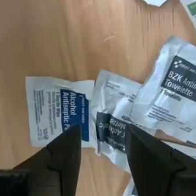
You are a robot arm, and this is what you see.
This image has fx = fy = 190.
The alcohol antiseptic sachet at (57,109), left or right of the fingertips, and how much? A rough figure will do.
left by 3cm
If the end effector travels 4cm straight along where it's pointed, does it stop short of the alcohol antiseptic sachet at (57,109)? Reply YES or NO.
NO
